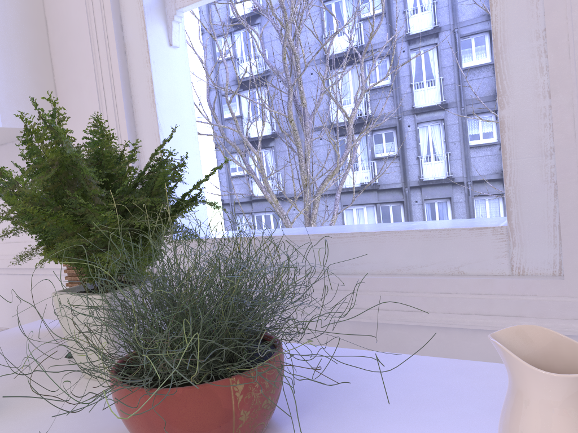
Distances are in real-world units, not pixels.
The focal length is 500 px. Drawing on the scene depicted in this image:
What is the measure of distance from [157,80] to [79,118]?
360 millimetres

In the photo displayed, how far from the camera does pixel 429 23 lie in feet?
14.2

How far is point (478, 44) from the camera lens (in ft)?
13.6

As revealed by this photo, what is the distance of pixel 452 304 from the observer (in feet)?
3.69

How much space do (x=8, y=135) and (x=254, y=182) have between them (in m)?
3.75

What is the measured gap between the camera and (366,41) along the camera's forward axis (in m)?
4.65

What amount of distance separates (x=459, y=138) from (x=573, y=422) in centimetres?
414

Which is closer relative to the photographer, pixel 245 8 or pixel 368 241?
pixel 368 241

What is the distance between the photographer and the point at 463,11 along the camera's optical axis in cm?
417

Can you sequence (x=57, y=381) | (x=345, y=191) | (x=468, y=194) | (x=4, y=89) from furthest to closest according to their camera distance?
(x=345, y=191), (x=468, y=194), (x=4, y=89), (x=57, y=381)

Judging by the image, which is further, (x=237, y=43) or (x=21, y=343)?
(x=237, y=43)

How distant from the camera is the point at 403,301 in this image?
3.90ft

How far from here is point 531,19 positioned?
101 cm

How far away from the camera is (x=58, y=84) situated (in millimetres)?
1811

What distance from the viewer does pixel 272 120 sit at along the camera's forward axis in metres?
5.31

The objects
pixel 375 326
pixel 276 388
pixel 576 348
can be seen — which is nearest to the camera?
pixel 576 348

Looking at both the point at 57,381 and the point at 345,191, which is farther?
the point at 345,191

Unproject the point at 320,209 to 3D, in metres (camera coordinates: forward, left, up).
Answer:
(5.12, -0.33, 0.07)

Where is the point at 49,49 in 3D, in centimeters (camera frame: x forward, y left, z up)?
(181, 87, 60)

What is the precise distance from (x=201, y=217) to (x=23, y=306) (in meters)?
0.96

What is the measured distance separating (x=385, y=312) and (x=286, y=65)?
207 centimetres

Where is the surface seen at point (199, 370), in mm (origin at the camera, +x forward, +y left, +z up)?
(580, 104, -178)

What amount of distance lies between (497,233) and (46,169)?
904mm
